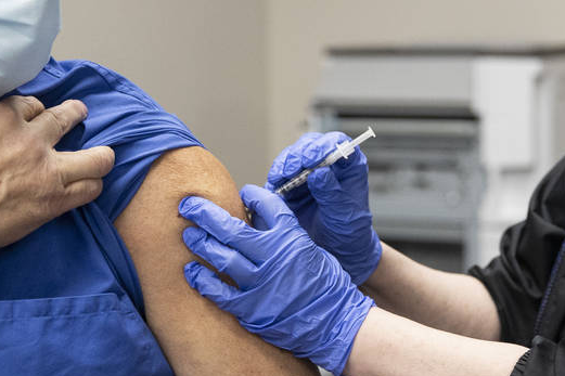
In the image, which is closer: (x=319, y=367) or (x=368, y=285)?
(x=319, y=367)

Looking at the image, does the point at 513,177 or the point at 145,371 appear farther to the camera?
the point at 513,177

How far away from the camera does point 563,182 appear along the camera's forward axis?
1.61 m

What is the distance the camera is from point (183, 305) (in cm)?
122

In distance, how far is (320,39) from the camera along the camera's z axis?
4.56 metres

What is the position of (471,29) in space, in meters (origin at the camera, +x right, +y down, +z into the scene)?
(0.72, -0.60, 4.26)

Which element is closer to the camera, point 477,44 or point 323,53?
point 477,44

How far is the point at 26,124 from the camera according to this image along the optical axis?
1.16 meters

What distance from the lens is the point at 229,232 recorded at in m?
1.20

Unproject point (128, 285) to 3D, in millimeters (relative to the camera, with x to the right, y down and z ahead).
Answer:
(-161, 103, 1207)

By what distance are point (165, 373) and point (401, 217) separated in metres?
2.40

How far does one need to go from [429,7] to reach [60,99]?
10.5 ft

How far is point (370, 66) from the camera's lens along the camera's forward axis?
3.50 m

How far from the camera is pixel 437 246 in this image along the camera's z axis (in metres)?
3.65

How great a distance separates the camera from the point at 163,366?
1.19 metres

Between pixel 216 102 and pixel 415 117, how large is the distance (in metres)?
1.02

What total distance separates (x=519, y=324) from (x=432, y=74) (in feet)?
6.06

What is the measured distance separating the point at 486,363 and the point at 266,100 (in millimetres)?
3494

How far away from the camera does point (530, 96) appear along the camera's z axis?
331 cm

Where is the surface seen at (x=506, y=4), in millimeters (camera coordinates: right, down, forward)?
(841, -688, 4171)

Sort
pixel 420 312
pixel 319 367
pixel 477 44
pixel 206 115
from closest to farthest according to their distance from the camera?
pixel 319 367, pixel 420 312, pixel 477 44, pixel 206 115

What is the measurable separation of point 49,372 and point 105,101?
0.33 metres

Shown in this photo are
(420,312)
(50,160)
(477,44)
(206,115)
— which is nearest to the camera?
(50,160)
